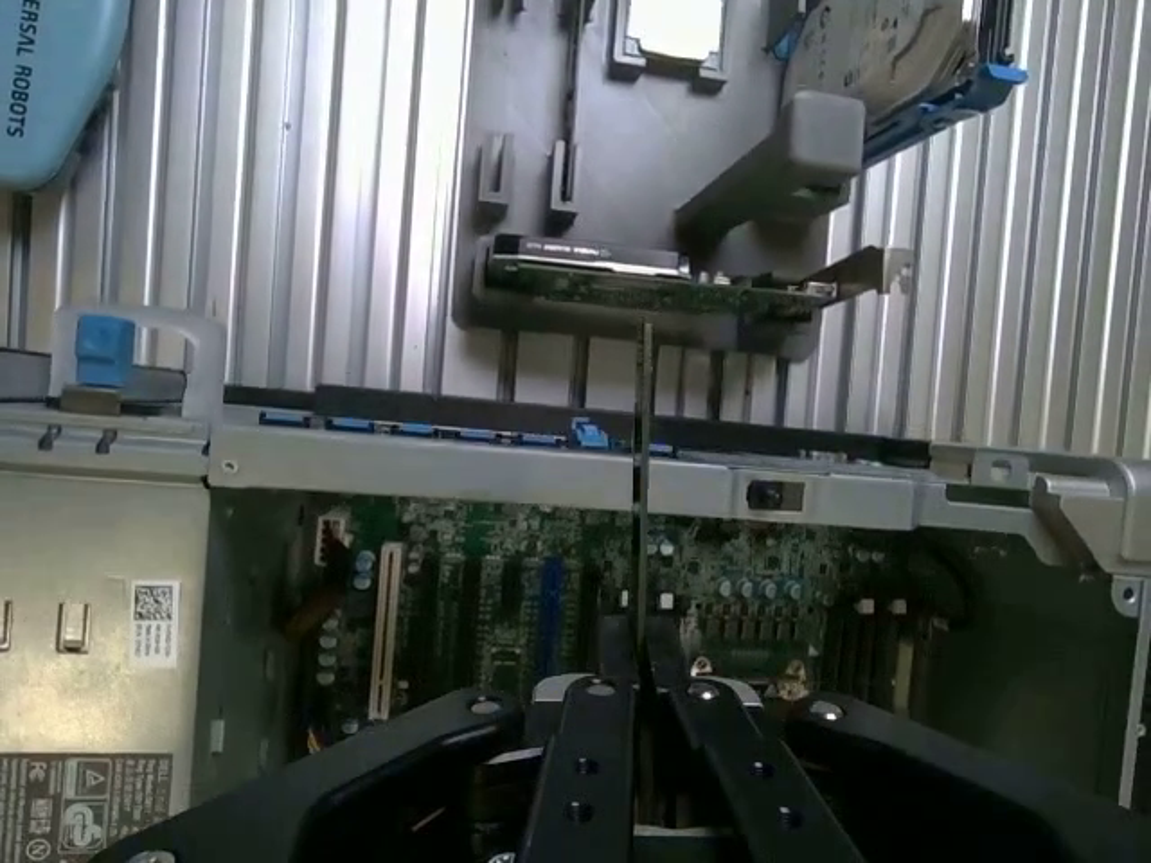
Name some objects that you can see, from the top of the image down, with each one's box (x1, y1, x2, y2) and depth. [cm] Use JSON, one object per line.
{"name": "hard drive", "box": [777, 0, 1027, 164], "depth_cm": 28.0}
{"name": "green motherboard", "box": [302, 498, 915, 748], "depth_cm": 36.0}

